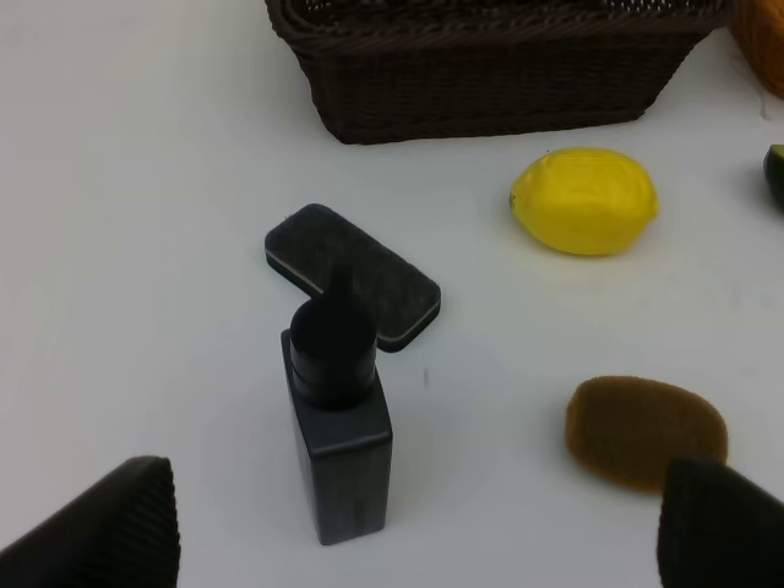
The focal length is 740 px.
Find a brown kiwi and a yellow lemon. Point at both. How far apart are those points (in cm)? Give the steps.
Brown kiwi: pixel (630, 423), depth ≈ 37.9 cm
Yellow lemon: pixel (586, 201), depth ≈ 44.5 cm
Offset in the image plane ≈ 12.1 cm
Depth offset = 44.5 - 37.9 = 6.6 cm
Distance = √(offset in the image plane² + depth offset²) = √(12.1² + 6.6²) = 13.8 cm
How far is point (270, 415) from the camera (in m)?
0.412
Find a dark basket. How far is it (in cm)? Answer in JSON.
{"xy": [398, 70], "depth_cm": 47.9}
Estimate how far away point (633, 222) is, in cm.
45.2
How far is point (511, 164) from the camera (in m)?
0.540
